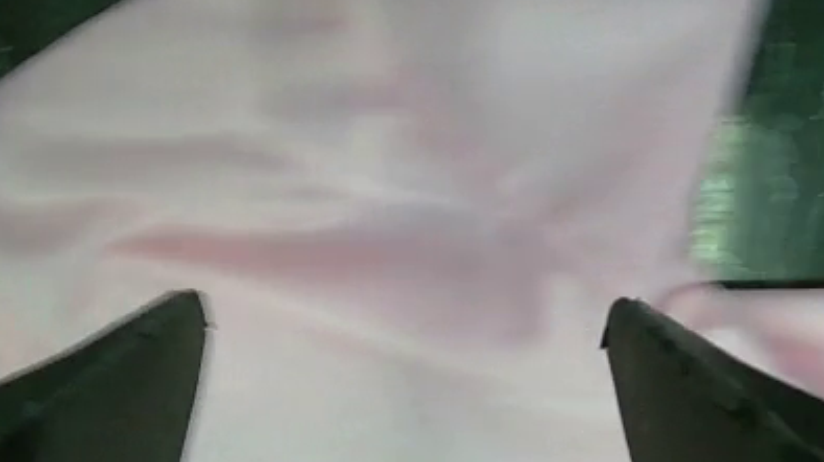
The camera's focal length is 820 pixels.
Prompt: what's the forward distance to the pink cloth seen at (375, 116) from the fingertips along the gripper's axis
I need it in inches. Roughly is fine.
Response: 4 inches

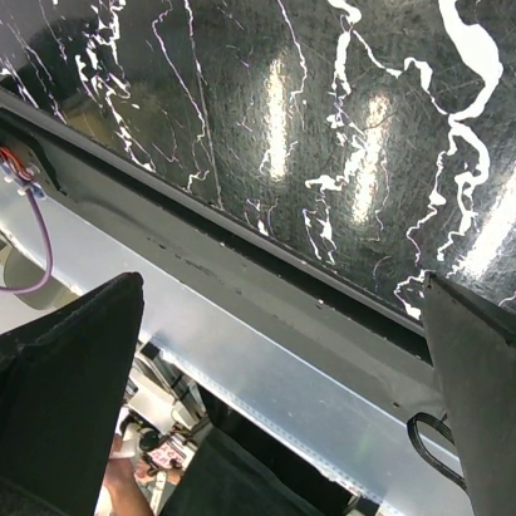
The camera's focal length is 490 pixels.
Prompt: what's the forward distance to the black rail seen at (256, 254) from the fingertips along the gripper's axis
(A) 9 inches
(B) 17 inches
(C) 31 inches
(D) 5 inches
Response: (D)

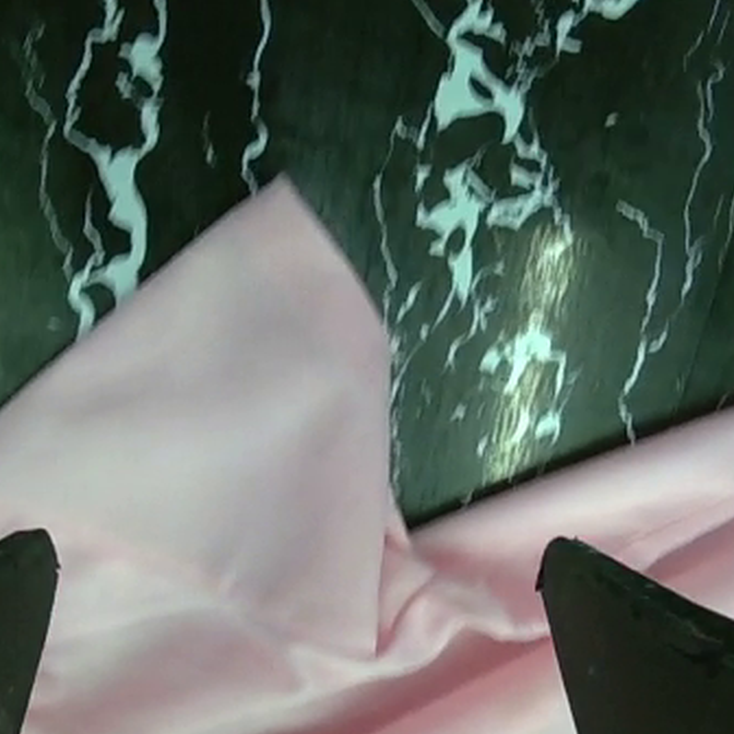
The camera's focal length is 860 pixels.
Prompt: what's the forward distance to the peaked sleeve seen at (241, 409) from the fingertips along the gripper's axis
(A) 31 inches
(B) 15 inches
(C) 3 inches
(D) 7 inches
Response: (C)

